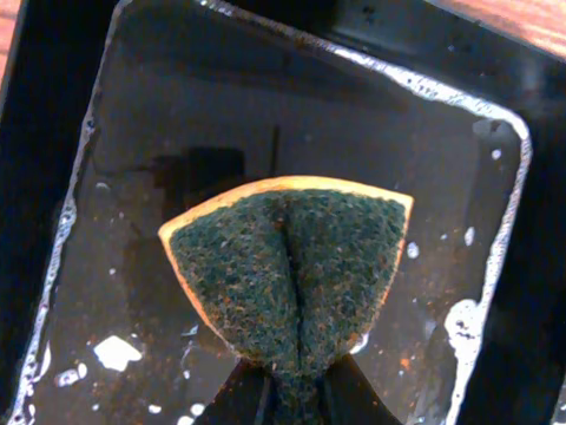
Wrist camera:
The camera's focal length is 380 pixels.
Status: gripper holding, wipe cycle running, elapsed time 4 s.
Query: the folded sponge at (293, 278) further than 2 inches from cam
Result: yes
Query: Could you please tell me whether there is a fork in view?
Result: No, there is no fork in view.
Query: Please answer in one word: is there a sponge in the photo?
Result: Yes
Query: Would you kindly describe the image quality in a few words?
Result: Slightly soft, with bright reflections
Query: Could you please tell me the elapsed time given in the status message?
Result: The elapsed time is 4 s.
